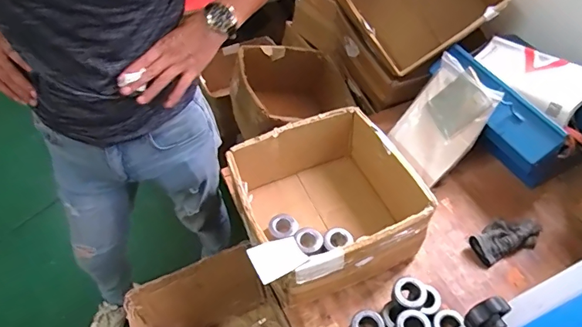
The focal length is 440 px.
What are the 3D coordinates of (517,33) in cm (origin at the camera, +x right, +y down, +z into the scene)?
(58.6, -33.7, 112.9)

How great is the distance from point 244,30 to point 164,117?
3.780 ft

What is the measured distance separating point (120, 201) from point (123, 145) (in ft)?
0.945

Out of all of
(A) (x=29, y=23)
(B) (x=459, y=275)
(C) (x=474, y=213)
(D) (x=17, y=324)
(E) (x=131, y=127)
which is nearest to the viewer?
(A) (x=29, y=23)

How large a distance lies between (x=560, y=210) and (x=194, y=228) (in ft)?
3.006

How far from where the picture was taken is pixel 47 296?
5.742 feet

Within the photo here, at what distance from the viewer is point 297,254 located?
74.6 cm

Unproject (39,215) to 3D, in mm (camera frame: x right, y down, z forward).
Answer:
(-1105, 231, 1916)

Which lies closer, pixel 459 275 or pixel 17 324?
pixel 459 275

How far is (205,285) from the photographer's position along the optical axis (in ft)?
3.225

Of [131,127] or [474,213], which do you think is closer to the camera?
[131,127]

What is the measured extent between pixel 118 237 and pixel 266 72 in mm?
689

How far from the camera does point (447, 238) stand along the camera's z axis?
933mm

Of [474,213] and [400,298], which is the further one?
[474,213]

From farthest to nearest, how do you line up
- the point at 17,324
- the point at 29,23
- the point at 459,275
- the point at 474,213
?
the point at 17,324
the point at 474,213
the point at 459,275
the point at 29,23

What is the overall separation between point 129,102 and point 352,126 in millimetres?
494

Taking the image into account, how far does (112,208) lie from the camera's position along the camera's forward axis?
106.9cm

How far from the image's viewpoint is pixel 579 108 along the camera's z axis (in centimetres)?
92.8

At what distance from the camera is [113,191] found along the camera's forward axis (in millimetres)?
1034

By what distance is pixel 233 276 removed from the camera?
100.9cm

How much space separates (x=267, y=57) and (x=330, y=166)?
0.522m

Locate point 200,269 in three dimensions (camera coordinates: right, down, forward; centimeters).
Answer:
(-19.9, 23.2, 95.7)

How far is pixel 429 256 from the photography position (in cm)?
92.4
